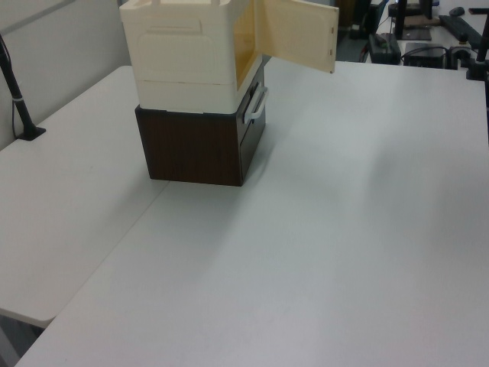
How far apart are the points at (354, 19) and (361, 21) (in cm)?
1.8
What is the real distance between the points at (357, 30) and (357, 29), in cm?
0.2
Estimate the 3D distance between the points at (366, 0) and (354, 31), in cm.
7.7
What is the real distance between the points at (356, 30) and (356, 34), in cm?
0.9
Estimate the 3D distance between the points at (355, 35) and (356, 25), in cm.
2.3
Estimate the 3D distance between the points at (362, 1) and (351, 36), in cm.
8.4
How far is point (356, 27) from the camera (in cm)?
109.8
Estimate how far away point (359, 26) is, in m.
1.095
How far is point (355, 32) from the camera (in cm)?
109.8
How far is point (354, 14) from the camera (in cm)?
106.2
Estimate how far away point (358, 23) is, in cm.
107.1
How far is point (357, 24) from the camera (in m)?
1.086
